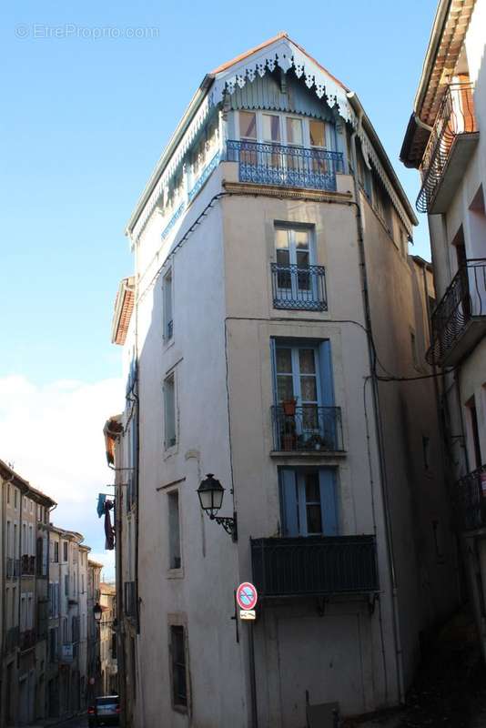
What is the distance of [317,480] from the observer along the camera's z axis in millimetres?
15344

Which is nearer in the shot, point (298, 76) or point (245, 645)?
point (245, 645)

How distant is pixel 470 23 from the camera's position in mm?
13516

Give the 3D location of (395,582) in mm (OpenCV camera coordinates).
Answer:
(2796, 4015, 14930)

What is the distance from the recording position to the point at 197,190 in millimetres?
17719

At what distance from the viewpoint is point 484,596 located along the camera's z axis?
48.1 ft

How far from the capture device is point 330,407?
15562mm

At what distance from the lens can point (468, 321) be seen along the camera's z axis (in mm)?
13023

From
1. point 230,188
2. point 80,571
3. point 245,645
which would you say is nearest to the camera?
point 245,645

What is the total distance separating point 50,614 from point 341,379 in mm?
34911

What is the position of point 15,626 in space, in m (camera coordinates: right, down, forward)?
(-9.77, 11.25, 34.88)

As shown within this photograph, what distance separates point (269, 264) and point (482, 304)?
15.3 feet

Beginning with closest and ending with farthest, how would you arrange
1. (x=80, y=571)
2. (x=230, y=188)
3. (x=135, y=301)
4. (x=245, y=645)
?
(x=245, y=645) < (x=230, y=188) < (x=135, y=301) < (x=80, y=571)

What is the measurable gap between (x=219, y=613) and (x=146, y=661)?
5.05m

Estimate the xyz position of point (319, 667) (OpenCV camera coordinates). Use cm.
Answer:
(134, 530, 1421)

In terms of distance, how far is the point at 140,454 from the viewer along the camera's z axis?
2097 cm

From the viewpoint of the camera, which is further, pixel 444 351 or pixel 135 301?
pixel 135 301

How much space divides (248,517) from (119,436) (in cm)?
1576

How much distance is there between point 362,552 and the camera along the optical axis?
14.5 meters

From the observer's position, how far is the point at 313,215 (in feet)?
54.7

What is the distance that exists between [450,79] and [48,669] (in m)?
39.2

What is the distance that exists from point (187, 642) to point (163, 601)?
197cm

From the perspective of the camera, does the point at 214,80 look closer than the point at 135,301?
Yes
